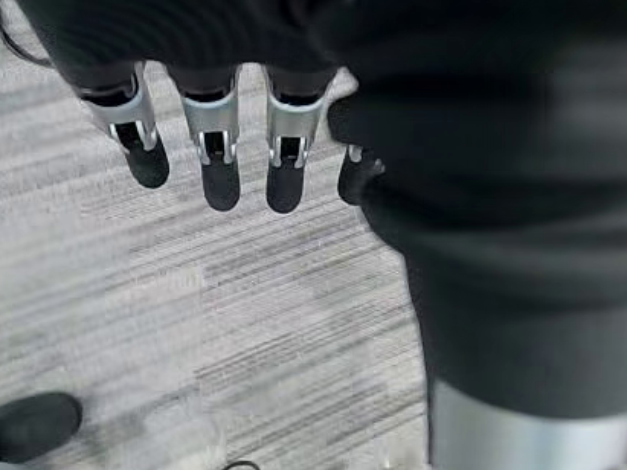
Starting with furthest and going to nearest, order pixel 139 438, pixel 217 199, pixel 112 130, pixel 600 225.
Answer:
pixel 139 438 → pixel 217 199 → pixel 112 130 → pixel 600 225

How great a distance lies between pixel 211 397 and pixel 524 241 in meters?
0.559

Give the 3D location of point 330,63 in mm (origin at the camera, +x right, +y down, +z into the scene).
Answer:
(3, -29, 84)

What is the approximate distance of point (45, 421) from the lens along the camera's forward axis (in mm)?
480

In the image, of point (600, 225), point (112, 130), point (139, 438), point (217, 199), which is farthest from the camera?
point (139, 438)

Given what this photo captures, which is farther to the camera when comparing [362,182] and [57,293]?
[57,293]

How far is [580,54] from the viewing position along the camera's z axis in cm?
4.9

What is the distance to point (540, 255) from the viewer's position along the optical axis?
0.054 metres

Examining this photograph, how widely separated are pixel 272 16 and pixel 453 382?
55mm

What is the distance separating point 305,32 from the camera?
6.7cm

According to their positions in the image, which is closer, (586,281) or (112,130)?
(586,281)

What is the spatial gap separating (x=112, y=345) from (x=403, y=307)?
1.264 feet

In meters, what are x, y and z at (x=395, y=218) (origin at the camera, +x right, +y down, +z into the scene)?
(0.011, -0.002, 0.066)

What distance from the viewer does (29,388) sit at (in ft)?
1.629

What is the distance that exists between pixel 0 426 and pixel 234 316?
0.281 metres

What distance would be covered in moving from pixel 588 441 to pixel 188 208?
0.575 metres

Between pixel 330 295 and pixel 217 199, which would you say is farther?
pixel 330 295

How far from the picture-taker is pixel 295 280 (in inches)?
24.63

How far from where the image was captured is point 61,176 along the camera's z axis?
1.832ft

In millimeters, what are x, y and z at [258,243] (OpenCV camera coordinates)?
(-72, 12, 621)

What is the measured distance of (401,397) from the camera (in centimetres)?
64.0

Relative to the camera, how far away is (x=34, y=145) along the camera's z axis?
0.555 metres

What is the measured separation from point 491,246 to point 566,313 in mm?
11
